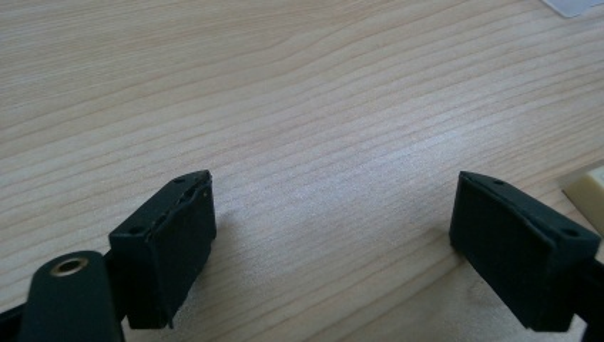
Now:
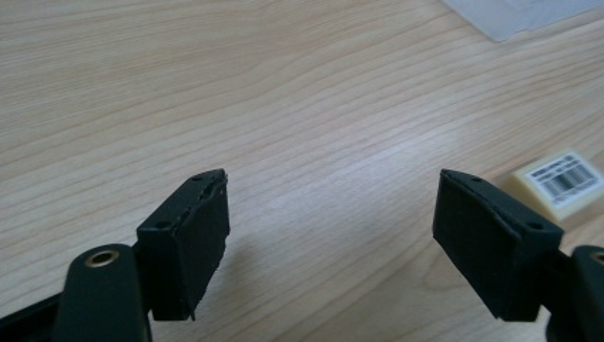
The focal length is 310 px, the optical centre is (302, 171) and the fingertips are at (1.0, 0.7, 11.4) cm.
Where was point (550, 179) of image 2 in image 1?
out of view
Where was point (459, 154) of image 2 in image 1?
[516, 147]
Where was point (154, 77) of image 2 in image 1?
[176, 49]
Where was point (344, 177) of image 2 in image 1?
[379, 167]
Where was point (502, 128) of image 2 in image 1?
[570, 119]
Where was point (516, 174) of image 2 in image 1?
[591, 174]
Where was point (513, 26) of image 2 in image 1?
[586, 1]
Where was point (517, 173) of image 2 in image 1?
[593, 172]
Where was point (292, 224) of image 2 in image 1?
[319, 217]
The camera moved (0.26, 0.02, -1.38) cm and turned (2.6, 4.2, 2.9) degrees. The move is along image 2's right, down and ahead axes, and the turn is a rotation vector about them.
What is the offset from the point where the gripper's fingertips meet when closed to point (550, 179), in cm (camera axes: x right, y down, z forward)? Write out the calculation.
Same point in image 1: out of view, so can't triangulate
Depth ≈ 11.8 cm
Right of the camera ≈ 9.6 cm
Down from the camera ≈ 0.3 cm
From the fingertips = (right, down, depth) − fingertips = (9.6, 0.3, 11.8) − (1.0, 0.7, 11.4) = (8.6, -0.4, 0.4) cm
Is that point where the fingertips would close? no
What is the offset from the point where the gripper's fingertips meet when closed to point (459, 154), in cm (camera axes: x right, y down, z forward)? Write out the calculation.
Same point in image 1: (516, 147)
Lens distortion: small
Corrected for the turn = (516, 147) rotated by (-2.6, -4.2, -2.9) degrees = (482, 152)
Parallax in x = 482 − 459 = 23 px
Pixels from centre = 482 − 302 = 180 px
Depth = (focal length × move right − pixels from centre × move ahead) ÷ parallax = (310 × 0.26 − 180 × (-1.38)) ÷ 23 = (80.6 − (-248.4)) ÷ 23 = 329 ÷ 23 = 14.3 cm
Right of the camera = (x − centre x) × depth ÷ focal length = (459 − 302) × 14.3 ÷ 310 = 7.2 cm
Down from the camera = (y − centre y) × depth ÷ focal length = (154 − 171) × 14.3 ÷ 310 = -0.8 cm
From the fingertips = (right, down, depth) − fingertips = (7.2, -0.8, 14.3) − (1.0, 0.7, 11.4) = (6.2, -1.5, 2.9) cm
Is that point where the fingertips would close? no
